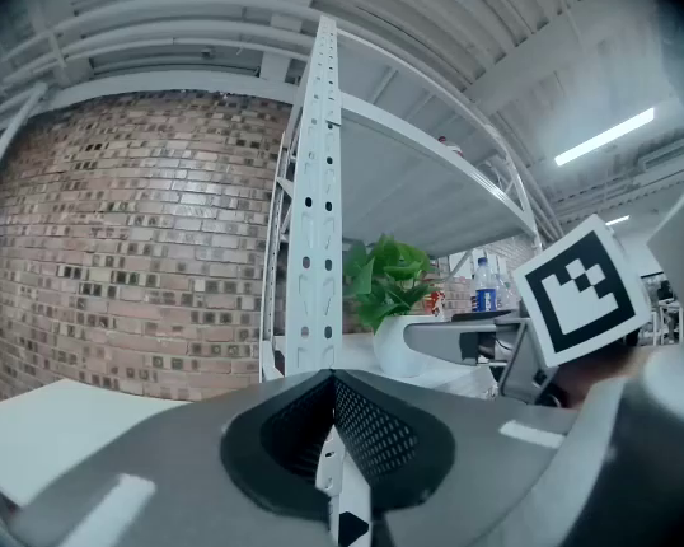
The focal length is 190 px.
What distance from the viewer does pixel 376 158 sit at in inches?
14.08

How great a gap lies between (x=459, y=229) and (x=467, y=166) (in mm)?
382

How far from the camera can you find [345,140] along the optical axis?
309mm

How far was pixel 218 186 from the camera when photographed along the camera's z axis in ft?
2.296

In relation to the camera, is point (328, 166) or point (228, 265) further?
point (228, 265)

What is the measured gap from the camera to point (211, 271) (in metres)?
0.641

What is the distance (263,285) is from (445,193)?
0.652 m

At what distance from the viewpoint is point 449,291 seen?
45.92 inches

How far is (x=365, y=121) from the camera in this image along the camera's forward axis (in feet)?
0.783

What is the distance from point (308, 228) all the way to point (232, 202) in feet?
2.447

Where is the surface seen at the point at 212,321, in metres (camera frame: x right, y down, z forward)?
(-0.475, 0.175, 0.611)

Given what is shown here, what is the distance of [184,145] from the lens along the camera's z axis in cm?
65.1

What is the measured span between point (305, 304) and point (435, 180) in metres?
0.423

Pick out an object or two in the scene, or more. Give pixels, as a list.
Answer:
- plant [387,280]

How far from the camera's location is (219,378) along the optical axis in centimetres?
57.7

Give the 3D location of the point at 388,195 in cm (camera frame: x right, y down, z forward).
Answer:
(12.7, -21.3, 49.8)

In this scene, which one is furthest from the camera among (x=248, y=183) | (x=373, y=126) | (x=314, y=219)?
(x=248, y=183)

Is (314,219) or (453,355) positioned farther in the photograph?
(314,219)
